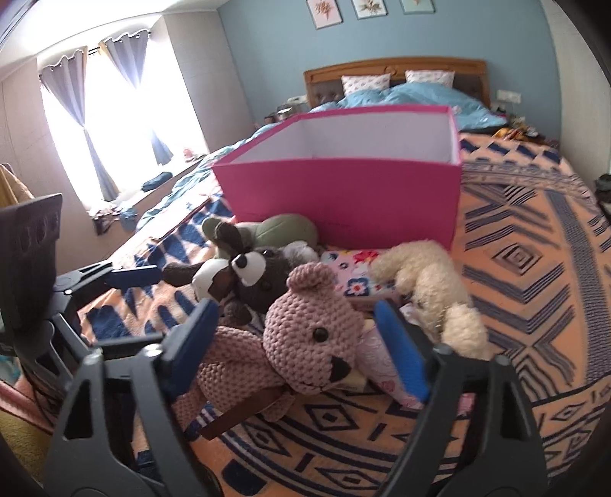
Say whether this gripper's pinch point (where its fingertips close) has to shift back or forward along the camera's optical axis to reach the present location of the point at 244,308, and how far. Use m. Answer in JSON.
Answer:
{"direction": "forward", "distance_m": 0.038}

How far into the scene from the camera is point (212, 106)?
2254 mm

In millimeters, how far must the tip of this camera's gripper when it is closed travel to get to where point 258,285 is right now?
46

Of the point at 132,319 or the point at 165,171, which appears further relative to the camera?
the point at 165,171

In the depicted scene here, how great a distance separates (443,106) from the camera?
10.29 inches

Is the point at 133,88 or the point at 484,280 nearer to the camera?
the point at 484,280

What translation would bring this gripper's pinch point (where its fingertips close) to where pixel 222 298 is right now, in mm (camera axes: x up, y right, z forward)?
(-11, -61, 51)

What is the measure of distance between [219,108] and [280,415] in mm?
2895

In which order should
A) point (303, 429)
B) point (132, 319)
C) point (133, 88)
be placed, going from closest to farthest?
point (303, 429), point (132, 319), point (133, 88)

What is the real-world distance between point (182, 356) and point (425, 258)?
0.495ft

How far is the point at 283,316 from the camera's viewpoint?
111mm

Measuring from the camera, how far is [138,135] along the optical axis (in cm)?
185.2

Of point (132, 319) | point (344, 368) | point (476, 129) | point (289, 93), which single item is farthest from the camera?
point (289, 93)

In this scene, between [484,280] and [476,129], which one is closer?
[484,280]

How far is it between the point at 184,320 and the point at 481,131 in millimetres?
944

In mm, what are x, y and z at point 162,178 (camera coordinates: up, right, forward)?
(611, -1340, 2021)

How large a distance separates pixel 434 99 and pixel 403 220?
1.610 meters

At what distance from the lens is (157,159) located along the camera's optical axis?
2.090 m

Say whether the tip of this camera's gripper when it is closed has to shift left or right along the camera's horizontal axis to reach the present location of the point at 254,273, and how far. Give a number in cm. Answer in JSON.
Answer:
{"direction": "left", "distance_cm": 3.1}

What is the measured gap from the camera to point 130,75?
152.1cm

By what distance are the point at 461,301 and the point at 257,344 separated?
116 millimetres

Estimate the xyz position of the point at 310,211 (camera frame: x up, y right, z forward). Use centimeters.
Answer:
(2.7, 1.3, 22.6)

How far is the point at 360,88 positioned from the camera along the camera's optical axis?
1653 mm

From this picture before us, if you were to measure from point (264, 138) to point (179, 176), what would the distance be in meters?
2.153

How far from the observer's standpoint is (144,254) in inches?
14.84

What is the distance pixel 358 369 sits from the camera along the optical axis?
0.126 meters

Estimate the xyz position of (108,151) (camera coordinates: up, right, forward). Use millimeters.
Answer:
(860, -1835, 1631)
